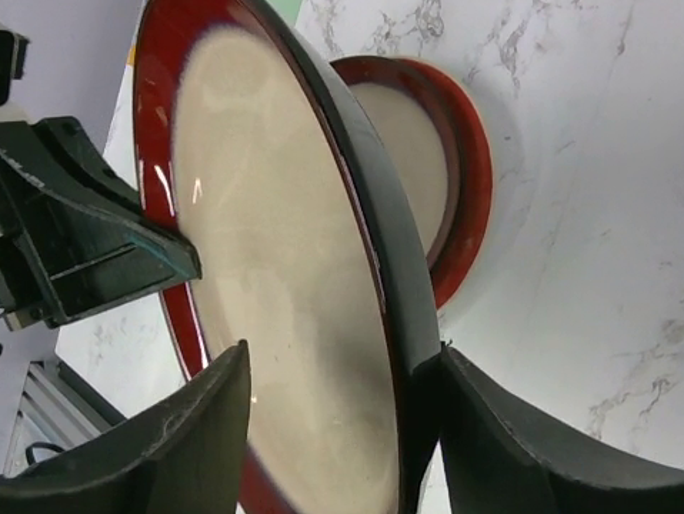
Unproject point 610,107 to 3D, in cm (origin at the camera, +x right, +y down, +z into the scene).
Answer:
(16.3, -9.1, 33.9)

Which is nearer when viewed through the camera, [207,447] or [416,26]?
[207,447]

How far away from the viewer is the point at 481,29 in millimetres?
402

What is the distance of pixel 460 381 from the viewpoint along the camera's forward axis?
0.115m

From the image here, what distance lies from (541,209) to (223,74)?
23.8cm

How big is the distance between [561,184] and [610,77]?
0.070 meters

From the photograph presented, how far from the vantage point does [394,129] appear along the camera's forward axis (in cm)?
39.2

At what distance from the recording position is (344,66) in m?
0.411

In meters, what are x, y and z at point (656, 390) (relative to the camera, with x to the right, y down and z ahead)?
(0.175, 0.074, 0.303)

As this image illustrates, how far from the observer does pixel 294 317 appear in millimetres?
199

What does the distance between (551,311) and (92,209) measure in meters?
0.267

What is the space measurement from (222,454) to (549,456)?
0.214 feet

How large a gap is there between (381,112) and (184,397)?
1.068 feet

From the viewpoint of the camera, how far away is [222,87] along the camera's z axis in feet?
0.646

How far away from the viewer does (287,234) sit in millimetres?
189

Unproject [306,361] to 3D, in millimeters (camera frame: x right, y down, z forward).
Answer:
(-13, 37, 196)

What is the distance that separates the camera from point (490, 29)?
39.7 cm

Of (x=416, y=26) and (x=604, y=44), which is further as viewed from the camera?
(x=416, y=26)

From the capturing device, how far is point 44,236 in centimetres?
26.8

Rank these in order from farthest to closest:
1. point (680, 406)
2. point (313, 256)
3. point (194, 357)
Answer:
point (680, 406), point (194, 357), point (313, 256)

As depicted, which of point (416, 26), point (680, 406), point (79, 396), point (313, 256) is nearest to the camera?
point (313, 256)

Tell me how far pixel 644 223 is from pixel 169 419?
30.7 centimetres

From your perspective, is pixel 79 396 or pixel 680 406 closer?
pixel 680 406
